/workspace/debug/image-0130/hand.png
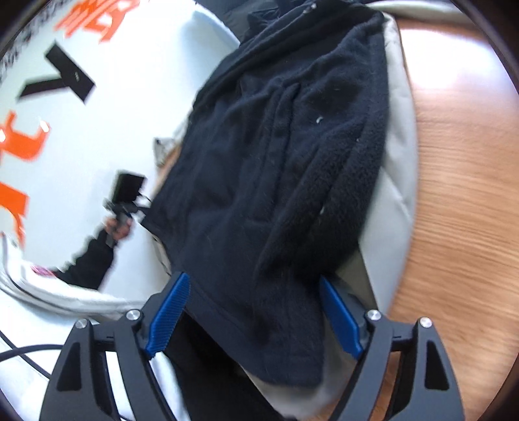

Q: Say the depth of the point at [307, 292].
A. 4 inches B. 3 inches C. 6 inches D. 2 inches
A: A.
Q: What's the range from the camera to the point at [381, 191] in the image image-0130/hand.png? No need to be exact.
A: 4 inches
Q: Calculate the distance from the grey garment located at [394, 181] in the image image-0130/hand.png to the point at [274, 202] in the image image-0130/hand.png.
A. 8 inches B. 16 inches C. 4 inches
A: C.
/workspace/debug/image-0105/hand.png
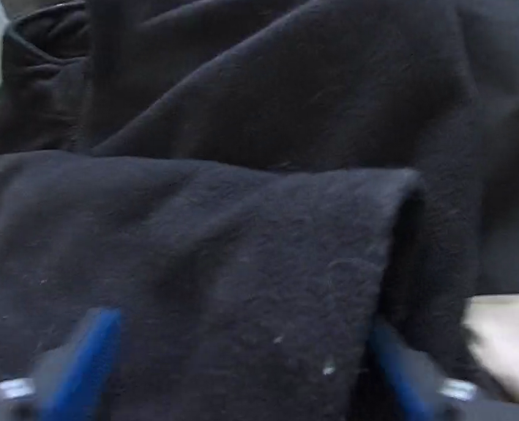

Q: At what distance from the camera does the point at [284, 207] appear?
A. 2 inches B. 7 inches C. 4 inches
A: C.
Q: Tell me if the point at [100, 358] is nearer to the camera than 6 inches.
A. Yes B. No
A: A.
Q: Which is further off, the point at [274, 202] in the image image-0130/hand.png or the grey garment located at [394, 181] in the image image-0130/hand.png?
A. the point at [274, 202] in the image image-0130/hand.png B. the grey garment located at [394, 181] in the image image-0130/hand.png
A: A.
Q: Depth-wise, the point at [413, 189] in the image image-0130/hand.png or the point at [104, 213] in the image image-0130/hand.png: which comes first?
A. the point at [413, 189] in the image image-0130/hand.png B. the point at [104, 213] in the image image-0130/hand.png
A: A.
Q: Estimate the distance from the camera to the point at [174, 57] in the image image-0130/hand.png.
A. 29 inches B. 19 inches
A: A.
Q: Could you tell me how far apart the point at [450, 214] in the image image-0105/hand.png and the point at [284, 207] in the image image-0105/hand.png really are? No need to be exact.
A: 2 inches
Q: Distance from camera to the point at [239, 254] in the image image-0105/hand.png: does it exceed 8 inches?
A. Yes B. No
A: B.
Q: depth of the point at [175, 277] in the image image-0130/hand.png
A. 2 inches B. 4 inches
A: B.
